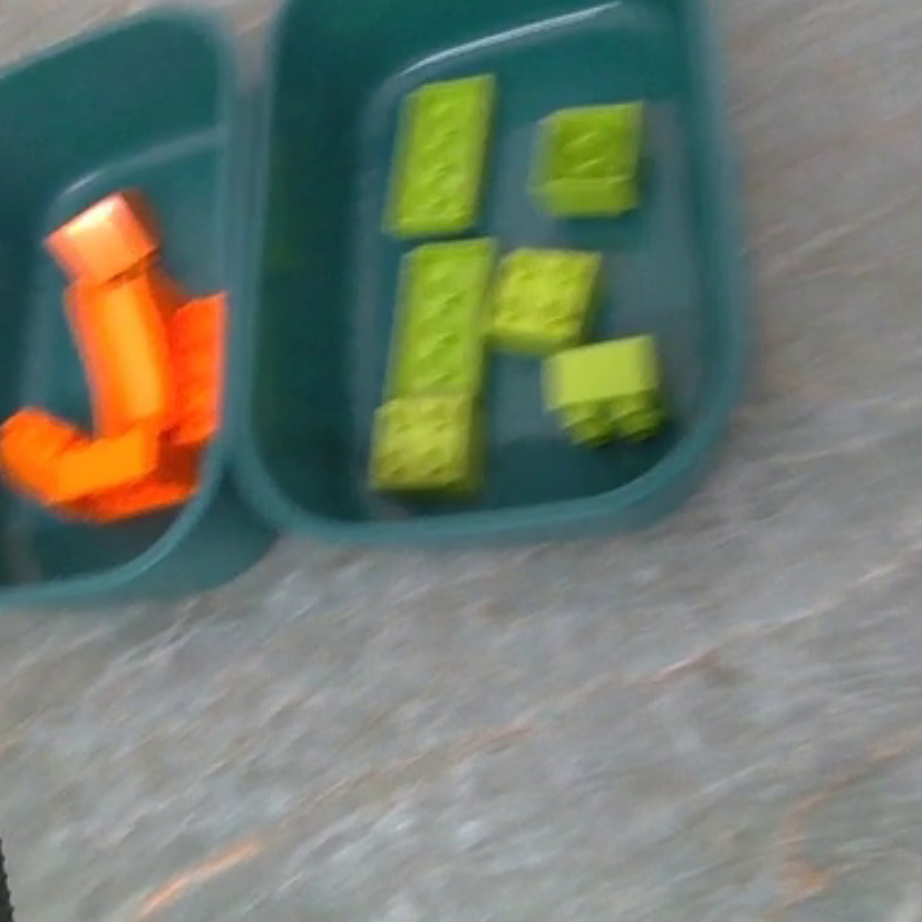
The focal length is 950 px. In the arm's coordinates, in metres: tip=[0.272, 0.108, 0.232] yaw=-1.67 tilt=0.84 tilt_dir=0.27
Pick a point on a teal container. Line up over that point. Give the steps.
Teal container: pixel (577, 15)
Spot straight below the gripper: (741, 830)
Gap right in the image ≈ -0.035 m
Gap up in the image ≈ 0.310 m
Image right, in the arm's axes = (cos(yaw), sin(yaw)) = (cos(-1.67), sin(-1.67)) = (-0.099, -0.995)
Image up, in the arm's axes = (-sin(yaw), cos(yaw)) = (0.995, -0.099)
Move = gap right × image right + gap up × image up = -0.035 × (-0.099, -0.995) + 0.310 × (0.995, -0.099) = (0.312, 0.004) m
Goal = tip + move = (0.272, 0.108) + (0.312, 0.004) = (0.584, 0.112) m
Length of the move = √(0.312² + 0.004²) = 0.312 m
Lined up already (within 0.02 m)? 0.312 ≥ 0.02, so no
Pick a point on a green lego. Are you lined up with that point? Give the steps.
Green lego: pixel (443, 130)
Spot straight below the gripper: (741, 830)
Gap right in the image ≈ -0.088 m
Gap up in the image ≈ 0.263 m
Image right, in the arm's axes = (cos(yaw), sin(yaw)) = (cos(-1.67), sin(-1.67)) = (-0.099, -0.995)
Image up, in the arm's axes = (-sin(yaw), cos(yaw)) = (0.995, -0.099)
Move = gap right × image right + gap up × image up = -0.088 × (-0.099, -0.995) + 0.263 × (0.995, -0.099) = (0.270, 0.062) m
Goal = tip + move = (0.272, 0.108) + (0.270, 0.062) = (0.542, 0.170) m
Length of the move = √(0.270² + 0.062²) = 0.277 m
Lined up (within 0.02 m)? 0.277 ≥ 0.02, so no
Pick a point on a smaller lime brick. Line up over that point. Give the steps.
Smaller lime brick: pixel (546, 288)
Spot straight below the gripper: (741, 830)
Gap right in the image ≈ -0.048 m
Gap up in the image ≈ 0.181 m
Image right, in the arm's axes = (cos(yaw), sin(yaw)) = (cos(-1.67), sin(-1.67)) = (-0.099, -0.995)
Image up, in the arm's axes = (-sin(yaw), cos(yaw)) = (0.995, -0.099)
Move = gap right × image right + gap up × image up = -0.048 × (-0.099, -0.995) + 0.181 × (0.995, -0.099) = (0.185, 0.030) m
Goal = tip + move = (0.272, 0.108) + (0.185, 0.030) = (0.457, 0.138) m
Length of the move = √(0.185² + 0.030²) = 0.187 m
Lined up already (within 0.02 m)? 0.187 ≥ 0.02, so no
